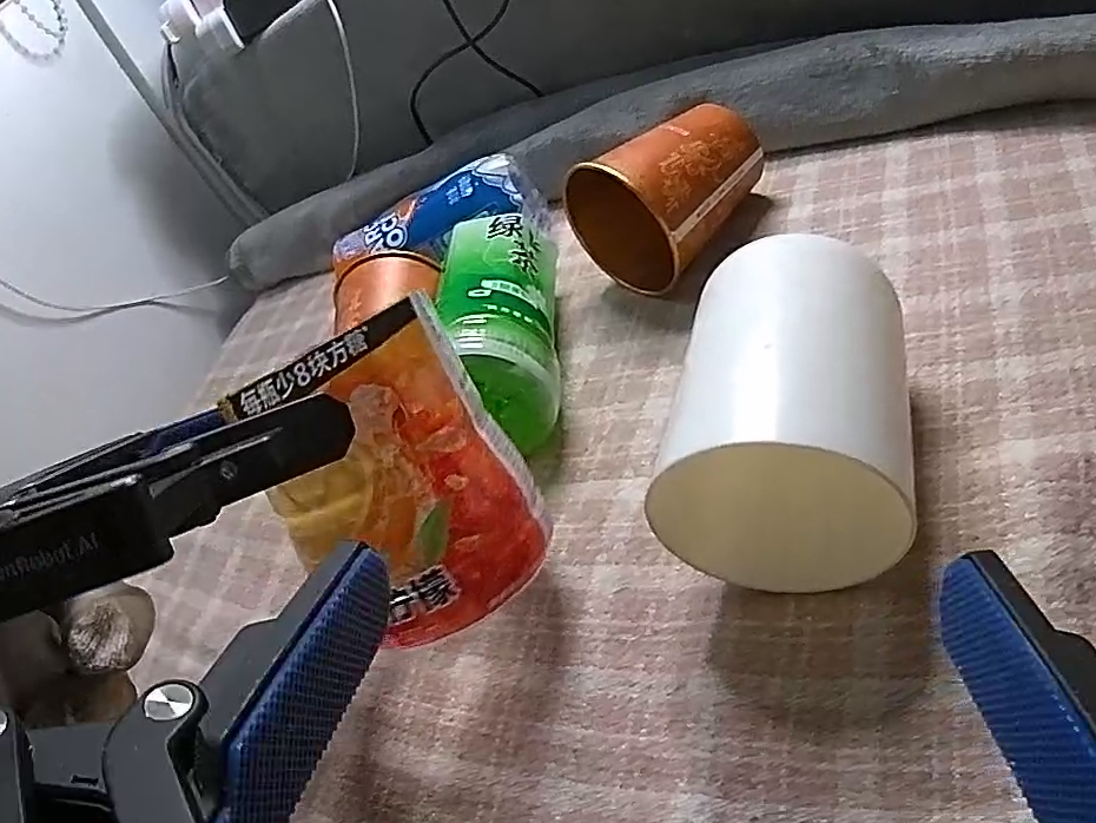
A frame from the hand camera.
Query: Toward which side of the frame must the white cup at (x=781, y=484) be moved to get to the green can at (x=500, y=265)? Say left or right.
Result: left
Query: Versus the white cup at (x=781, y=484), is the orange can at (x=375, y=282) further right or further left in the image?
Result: left
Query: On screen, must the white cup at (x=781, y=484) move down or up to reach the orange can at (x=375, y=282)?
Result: up
